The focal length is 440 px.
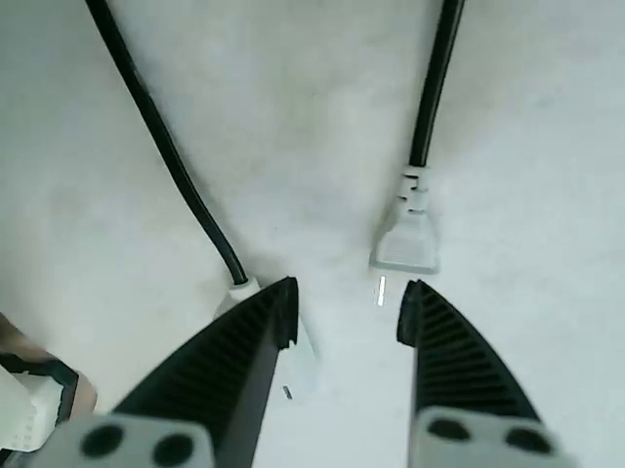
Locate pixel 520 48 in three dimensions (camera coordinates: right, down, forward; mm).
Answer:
(60, -50, 125)

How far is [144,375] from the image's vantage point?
21.6cm

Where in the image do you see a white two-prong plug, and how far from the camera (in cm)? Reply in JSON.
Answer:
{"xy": [405, 239], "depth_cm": 15.9}

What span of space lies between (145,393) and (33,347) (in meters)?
0.164

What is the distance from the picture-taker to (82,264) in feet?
0.607

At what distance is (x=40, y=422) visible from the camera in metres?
0.206

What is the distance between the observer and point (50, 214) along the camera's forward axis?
17.4cm

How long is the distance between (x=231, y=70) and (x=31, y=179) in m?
0.090

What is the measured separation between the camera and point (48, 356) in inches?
8.47

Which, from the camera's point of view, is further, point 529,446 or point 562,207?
point 562,207

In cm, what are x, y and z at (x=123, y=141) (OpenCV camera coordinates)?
(-6.4, -3.0, 15.4)

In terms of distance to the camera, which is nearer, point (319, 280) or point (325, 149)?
point (325, 149)

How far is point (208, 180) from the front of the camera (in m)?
0.158

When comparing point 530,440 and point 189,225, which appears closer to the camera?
point 530,440

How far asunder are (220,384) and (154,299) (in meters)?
0.110

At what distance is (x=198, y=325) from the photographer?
195 millimetres

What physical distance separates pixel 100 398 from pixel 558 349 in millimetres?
215

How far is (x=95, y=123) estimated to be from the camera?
15.2 cm
